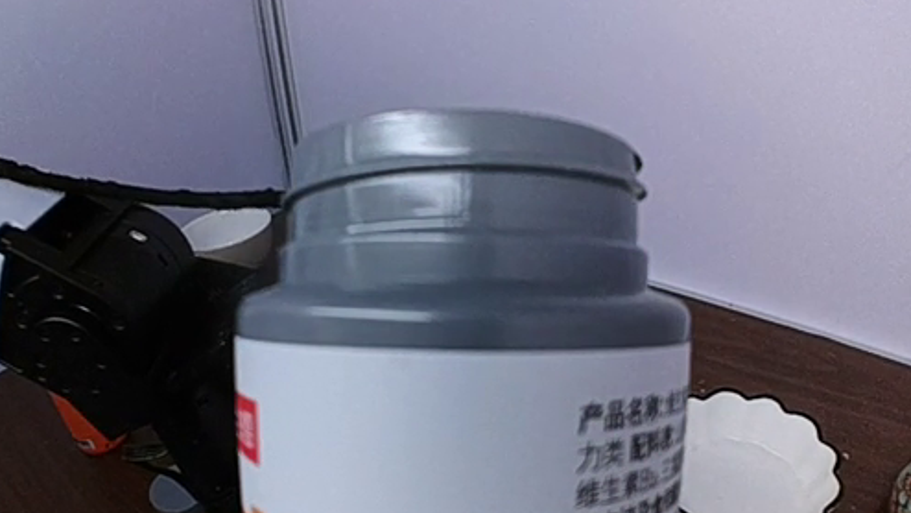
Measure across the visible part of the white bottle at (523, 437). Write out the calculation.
Real span ≈ 4.8 cm
Edge pixels: (238, 437), (683, 437)
Span in the image = 683 − 238 = 445 px
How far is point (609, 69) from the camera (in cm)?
59.4
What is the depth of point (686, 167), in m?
0.59
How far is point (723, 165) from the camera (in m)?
0.57
